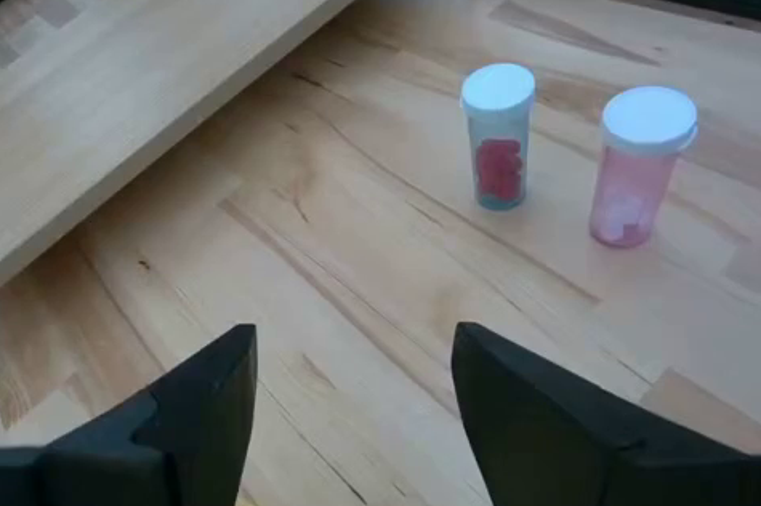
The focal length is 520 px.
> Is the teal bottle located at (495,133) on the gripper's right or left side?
right
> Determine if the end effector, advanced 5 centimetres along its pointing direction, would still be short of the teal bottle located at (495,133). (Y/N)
Y
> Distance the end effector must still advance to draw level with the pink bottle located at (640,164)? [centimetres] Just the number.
7.8
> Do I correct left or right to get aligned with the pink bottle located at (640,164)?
right
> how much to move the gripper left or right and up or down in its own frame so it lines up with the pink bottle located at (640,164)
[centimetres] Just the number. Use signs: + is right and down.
(10.0, -2.3)
